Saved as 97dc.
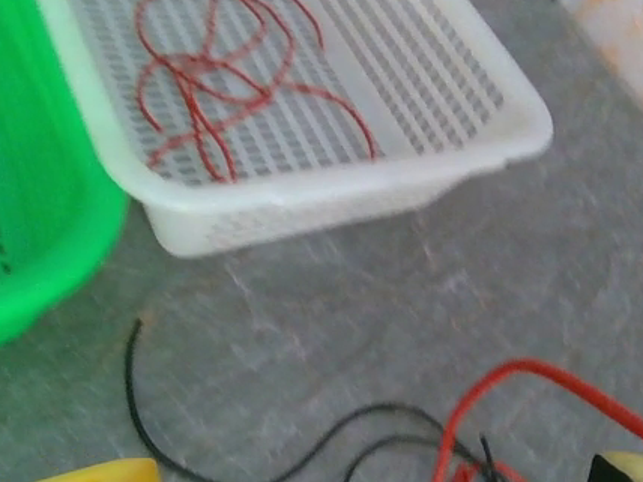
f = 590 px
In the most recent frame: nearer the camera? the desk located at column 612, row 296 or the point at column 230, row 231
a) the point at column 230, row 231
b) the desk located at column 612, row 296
a)
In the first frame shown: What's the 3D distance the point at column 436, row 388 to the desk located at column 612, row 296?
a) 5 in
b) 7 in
b)
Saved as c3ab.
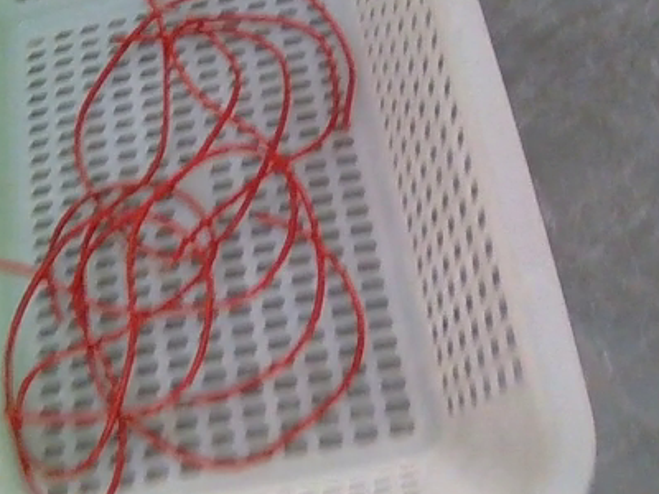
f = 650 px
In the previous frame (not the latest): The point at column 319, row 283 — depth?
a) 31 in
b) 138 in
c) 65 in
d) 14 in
d)
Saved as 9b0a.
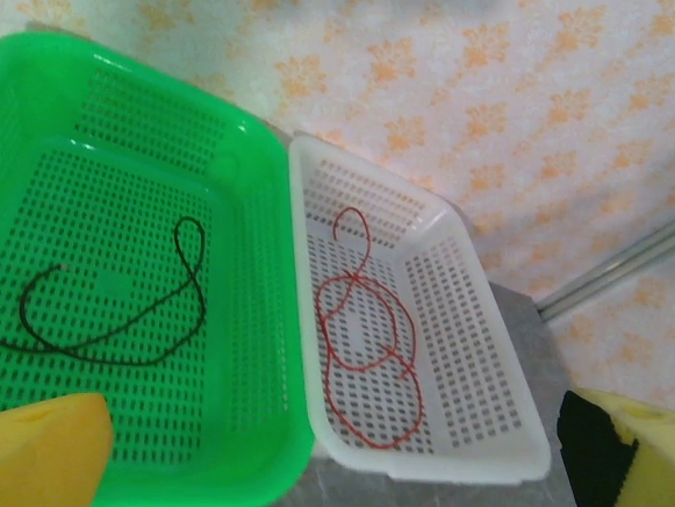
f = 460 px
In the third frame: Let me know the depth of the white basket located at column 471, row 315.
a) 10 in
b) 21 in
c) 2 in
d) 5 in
b)
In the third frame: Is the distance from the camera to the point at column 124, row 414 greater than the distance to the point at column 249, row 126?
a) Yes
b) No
b)
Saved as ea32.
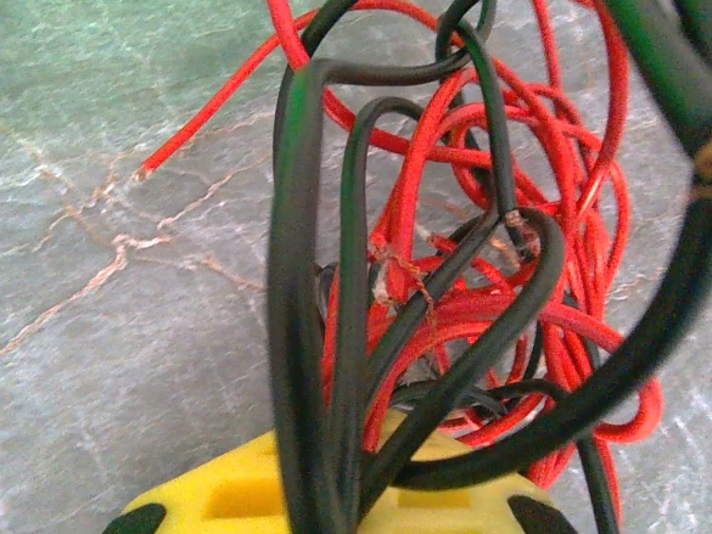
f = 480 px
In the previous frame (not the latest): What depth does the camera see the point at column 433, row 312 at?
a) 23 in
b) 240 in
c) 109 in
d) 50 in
a)
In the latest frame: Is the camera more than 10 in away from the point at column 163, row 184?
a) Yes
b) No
b)
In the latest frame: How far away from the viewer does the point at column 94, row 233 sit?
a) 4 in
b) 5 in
b)
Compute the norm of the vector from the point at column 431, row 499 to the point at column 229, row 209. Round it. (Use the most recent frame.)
4 in
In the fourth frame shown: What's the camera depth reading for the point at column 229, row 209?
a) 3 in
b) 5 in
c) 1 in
b)
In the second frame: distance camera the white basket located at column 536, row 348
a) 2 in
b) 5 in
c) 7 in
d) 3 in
c)
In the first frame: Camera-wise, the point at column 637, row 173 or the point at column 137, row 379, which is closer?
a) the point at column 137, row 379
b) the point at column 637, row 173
a)
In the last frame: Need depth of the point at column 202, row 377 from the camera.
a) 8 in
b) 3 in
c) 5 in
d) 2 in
c)
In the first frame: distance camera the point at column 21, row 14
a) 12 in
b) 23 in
a)
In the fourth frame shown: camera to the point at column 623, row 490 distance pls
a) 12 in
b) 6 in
b)
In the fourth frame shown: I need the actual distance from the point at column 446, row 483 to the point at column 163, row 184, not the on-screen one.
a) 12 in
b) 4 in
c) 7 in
b)
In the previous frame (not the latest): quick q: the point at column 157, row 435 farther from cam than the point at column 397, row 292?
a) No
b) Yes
a)
